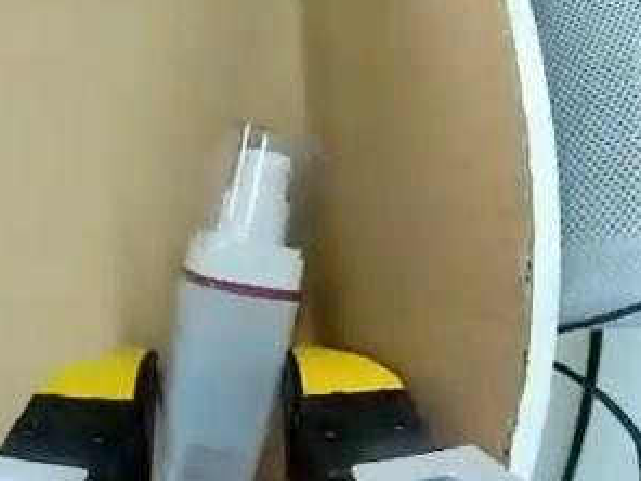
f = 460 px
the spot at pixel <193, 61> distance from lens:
13.1cm
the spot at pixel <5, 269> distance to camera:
11.0cm
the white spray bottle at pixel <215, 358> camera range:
10.5cm
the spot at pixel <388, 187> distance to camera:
10.3cm
